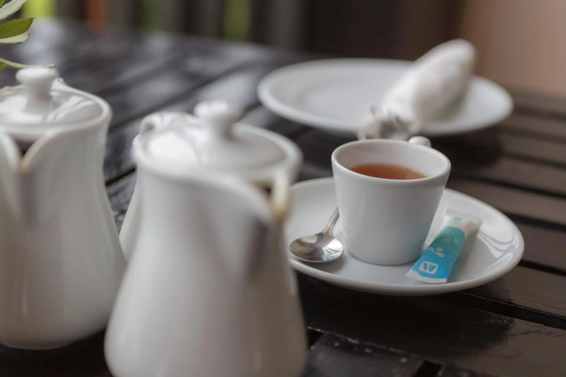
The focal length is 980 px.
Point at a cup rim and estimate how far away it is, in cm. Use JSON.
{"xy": [387, 180], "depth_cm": 60.3}
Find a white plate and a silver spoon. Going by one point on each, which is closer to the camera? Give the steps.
White plate: pixel (364, 90), depth: about 104.0 cm
Silver spoon: pixel (318, 244), depth: about 63.5 cm
Compare the depths: 63.5 < 104.0
Closer to the camera: silver spoon
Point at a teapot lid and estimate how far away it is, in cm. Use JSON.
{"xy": [217, 142], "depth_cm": 46.2}
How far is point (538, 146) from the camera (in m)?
0.916
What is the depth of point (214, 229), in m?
0.458
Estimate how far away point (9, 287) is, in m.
0.500
